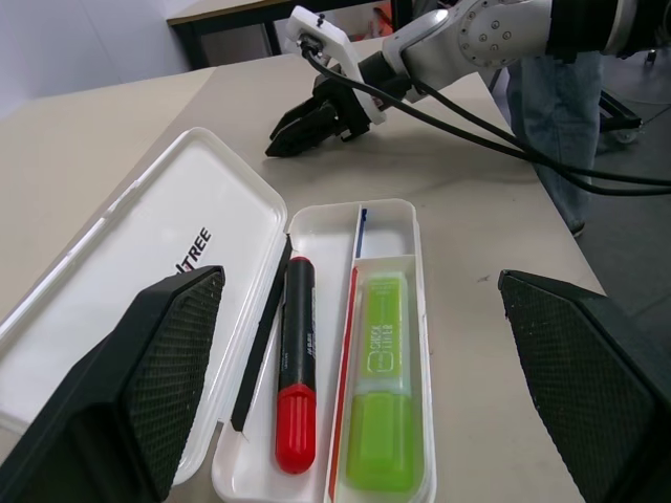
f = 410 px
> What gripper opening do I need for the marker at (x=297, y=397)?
17 mm
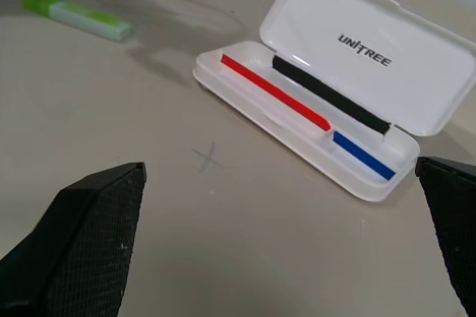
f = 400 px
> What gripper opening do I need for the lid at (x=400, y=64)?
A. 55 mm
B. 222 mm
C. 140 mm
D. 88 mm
D
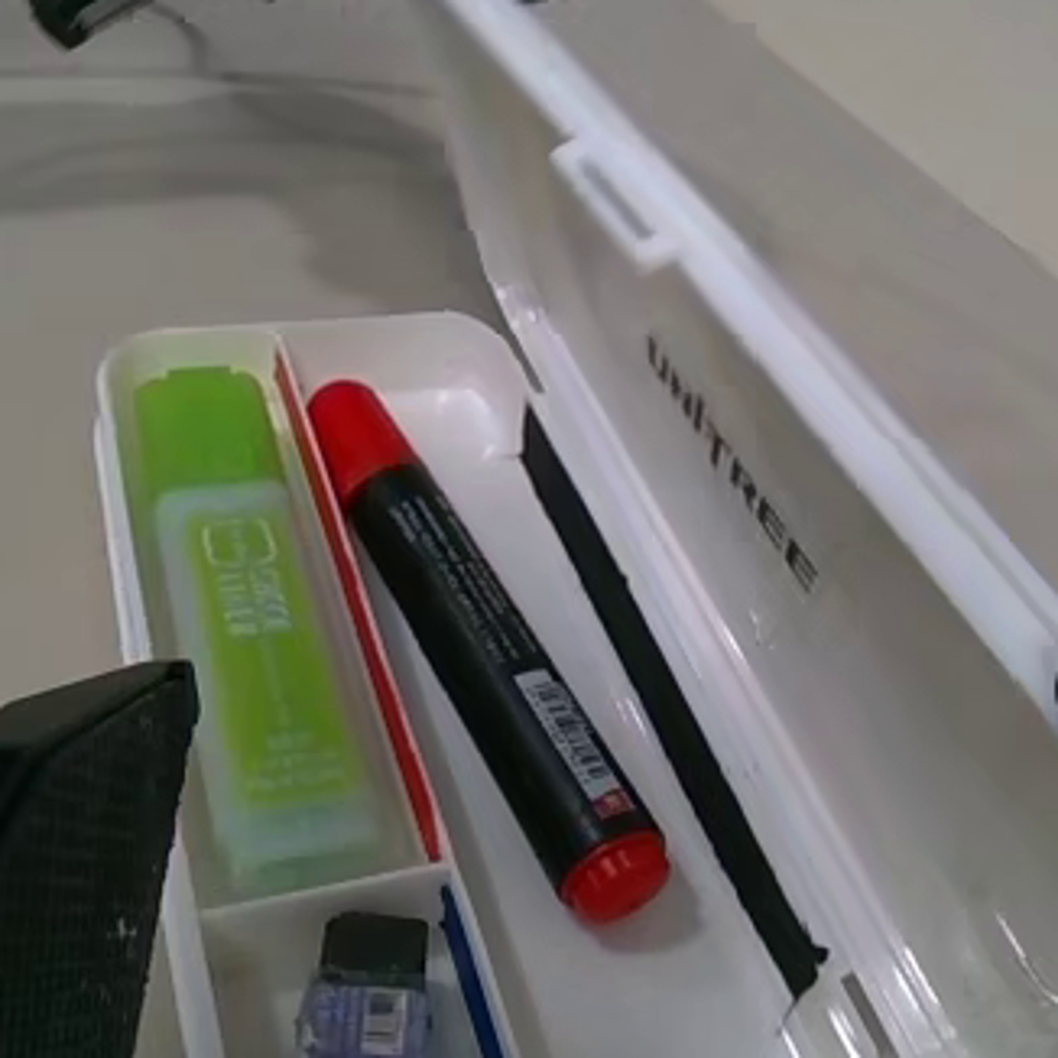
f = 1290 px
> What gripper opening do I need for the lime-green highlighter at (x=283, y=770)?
23 mm
